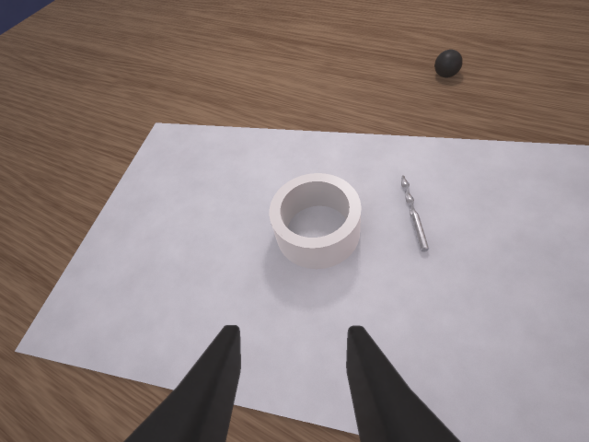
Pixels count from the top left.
From the wrist camera view, is the drill bit at (x=414, y=216) on the gripper's left side? (Y/N)

N

Is my end effector aligned on the roll of tape at (x=316, y=196) inside 4.6 cm? (Y/N)

Y

Relative to where the hand is now, is the surface at (x=174, y=364) left or right? Reply in plain English.

Should be left.

my fingertips and the surface at (x=31, y=397): how far apart (cm)? Reply in plain English.

Close to 40 cm.

Say the depth of the roll of tape at (x=316, y=196). Answer in cm. Reply in plain English.

Around 43 cm.

Horizontal and vertical move so the jaws point at the surface at (x=271, y=359) (cm)? Reply in plain English.

I'd say 2 cm to the left and 14 cm down.

